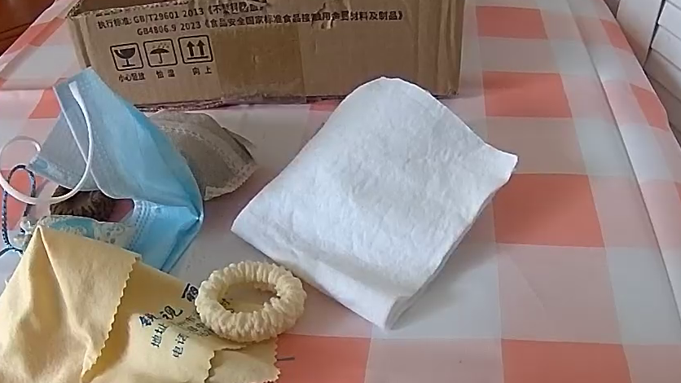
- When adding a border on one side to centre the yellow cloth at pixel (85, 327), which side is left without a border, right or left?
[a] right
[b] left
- [a]
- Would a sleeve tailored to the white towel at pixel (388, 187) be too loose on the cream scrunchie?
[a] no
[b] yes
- [b]
